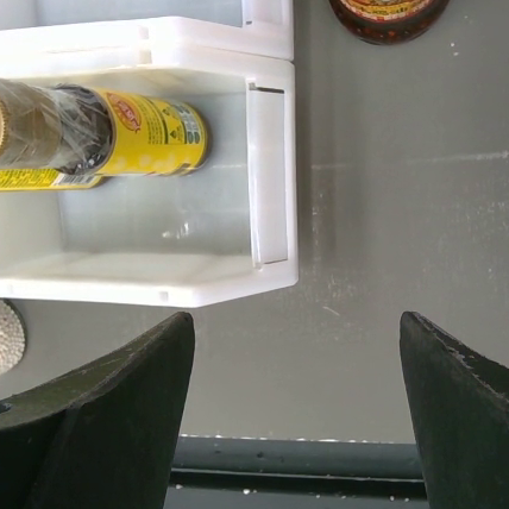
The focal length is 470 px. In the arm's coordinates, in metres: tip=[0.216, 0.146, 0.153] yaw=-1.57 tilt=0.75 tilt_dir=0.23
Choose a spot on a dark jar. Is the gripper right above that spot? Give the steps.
Dark jar: at (385, 5)
Where the gripper would land: (347, 258)
Offset right in the picture ≈ 0.022 m
Offset up in the picture ≈ 0.121 m
Picture right, in the arm's axes = (cos(yaw), sin(yaw)) = (cos(-1.57), sin(-1.57)) = (0.001, -1.000)
Picture up, in the arm's axes = (-sin(yaw), cos(yaw)) = (1.000, 0.001)
Move = offset right * picture right + offset up * picture up = 0.022 * (0.001, -1.000) + 0.121 * (1.000, 0.001) = (0.121, -0.022) m
Target = tip + move = (0.216, 0.146) + (0.121, -0.022) = (0.337, 0.124) m
Distance to move = sqrt(0.121^2 + (-0.022)^2) = 0.123 m
Lined up (within 0.02 m)? 0.123 >= 0.02, so no
